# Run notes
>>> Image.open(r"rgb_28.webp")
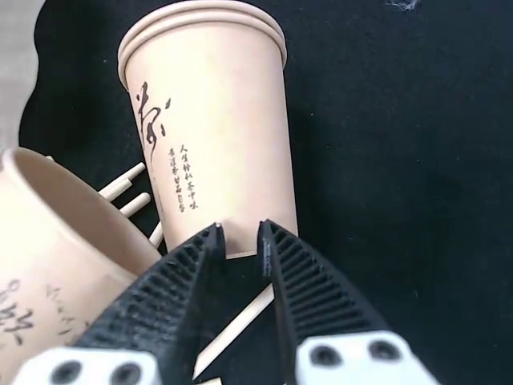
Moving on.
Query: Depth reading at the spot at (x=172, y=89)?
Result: 12.5 cm
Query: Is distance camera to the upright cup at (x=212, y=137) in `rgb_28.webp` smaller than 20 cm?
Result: yep
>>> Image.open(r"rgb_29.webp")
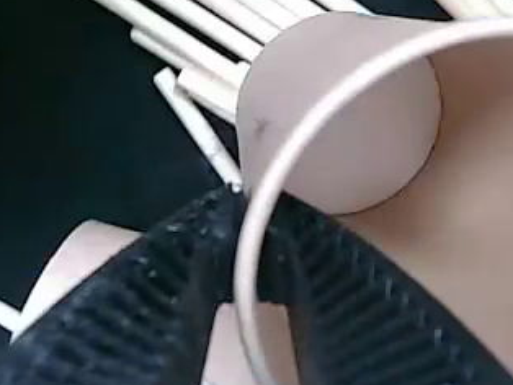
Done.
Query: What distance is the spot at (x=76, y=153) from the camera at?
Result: 21.4 cm
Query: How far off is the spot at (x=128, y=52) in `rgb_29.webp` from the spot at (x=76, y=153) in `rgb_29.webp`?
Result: 3.3 cm
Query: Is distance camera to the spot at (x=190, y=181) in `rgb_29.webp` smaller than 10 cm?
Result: nope
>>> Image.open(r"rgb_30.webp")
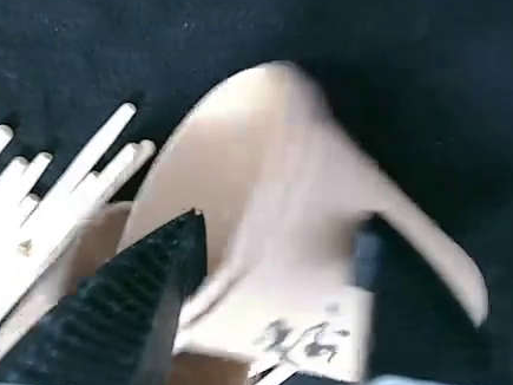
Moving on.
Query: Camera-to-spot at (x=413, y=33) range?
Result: 15.3 cm
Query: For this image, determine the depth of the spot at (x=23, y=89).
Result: 16.4 cm
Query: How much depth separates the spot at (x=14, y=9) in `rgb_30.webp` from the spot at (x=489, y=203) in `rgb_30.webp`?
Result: 3.6 cm
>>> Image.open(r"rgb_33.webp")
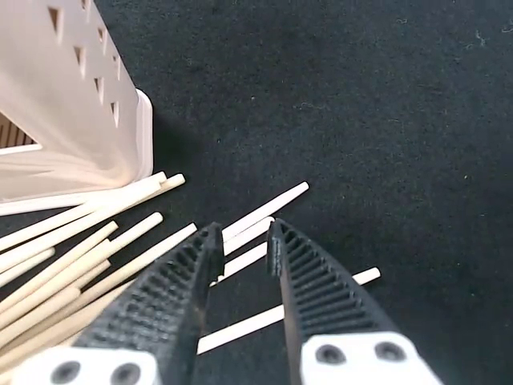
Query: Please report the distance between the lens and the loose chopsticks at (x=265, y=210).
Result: 18.4 cm
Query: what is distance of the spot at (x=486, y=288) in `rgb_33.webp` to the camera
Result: 16.5 cm
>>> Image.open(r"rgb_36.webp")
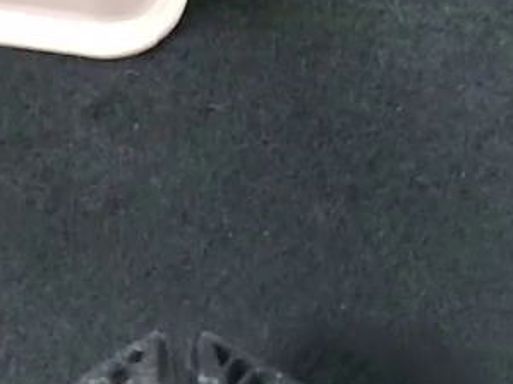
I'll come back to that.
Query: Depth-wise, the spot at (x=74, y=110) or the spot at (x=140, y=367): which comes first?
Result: the spot at (x=140, y=367)
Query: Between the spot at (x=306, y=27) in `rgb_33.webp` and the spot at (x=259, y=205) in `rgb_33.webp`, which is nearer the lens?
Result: the spot at (x=259, y=205) in `rgb_33.webp`
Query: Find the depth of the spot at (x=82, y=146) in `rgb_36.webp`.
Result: 16.9 cm
